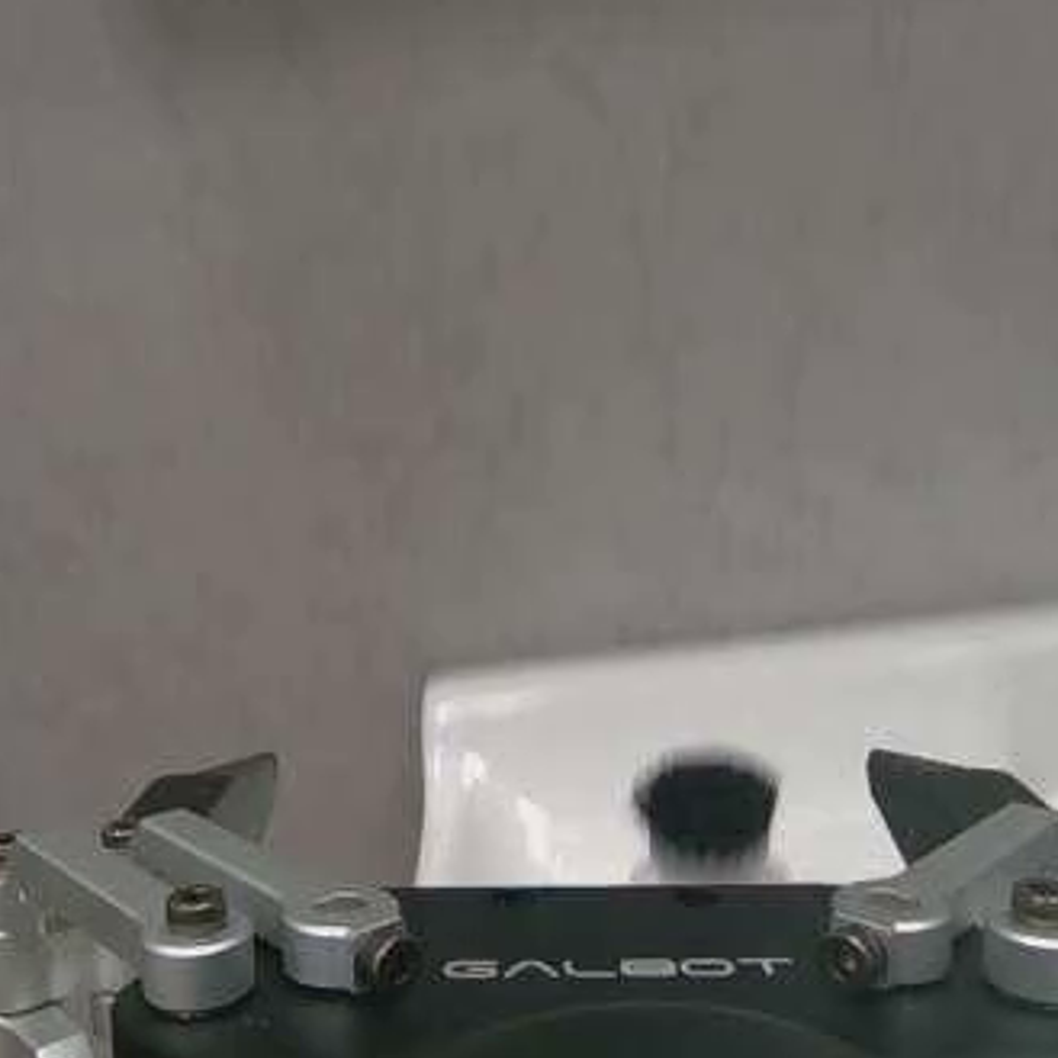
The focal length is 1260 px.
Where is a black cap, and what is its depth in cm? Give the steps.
Position in the image: (705, 808)
Edges: (637, 801), (771, 811)
Span in the image = √((771 − 637)² + (811 − 801)²) = 134 px
Real span ≈ 3.0 cm
Distance = focal length × real span ÷ span in the image = 1260 × 3.0 ÷ 134 = 28.2 cm
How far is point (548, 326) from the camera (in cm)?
44.3
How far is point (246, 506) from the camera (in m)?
0.477
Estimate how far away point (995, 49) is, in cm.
40.0
